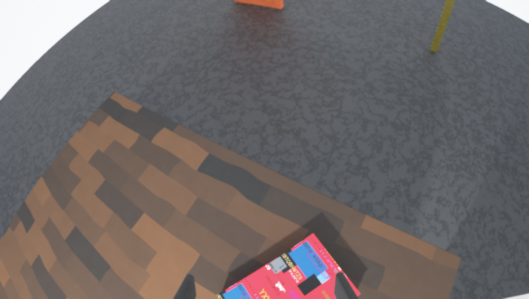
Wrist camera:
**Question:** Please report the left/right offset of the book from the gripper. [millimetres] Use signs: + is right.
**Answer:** 41

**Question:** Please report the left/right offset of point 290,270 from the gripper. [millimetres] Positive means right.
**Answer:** 39

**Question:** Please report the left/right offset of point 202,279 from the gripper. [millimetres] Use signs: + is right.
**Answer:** -100

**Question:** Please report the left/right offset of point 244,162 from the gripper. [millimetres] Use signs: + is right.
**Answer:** -36

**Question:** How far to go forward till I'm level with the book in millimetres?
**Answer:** 220

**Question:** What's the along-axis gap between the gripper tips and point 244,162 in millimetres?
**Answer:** 371

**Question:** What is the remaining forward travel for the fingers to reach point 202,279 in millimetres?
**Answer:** 252

